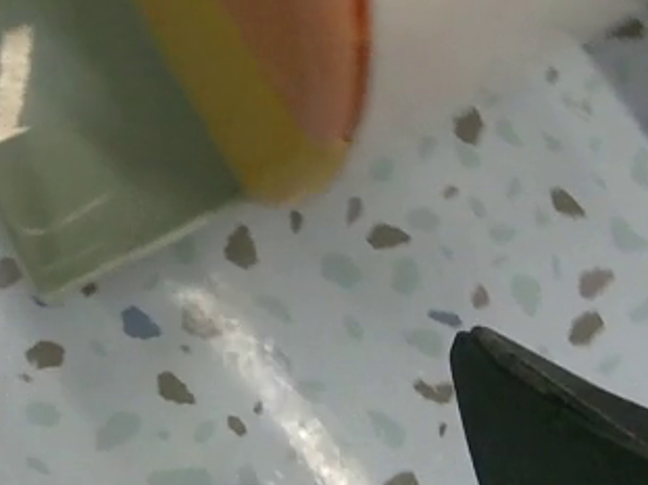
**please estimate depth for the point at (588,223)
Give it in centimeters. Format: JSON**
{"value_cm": 41.4}

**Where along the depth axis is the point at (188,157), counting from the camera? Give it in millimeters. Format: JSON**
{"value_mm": 288}

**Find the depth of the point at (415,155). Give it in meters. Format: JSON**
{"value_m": 0.397}

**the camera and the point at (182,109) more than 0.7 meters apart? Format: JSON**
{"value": false}

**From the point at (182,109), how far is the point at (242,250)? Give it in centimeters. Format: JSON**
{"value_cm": 9.0}

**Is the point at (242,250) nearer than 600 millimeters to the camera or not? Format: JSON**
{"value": true}

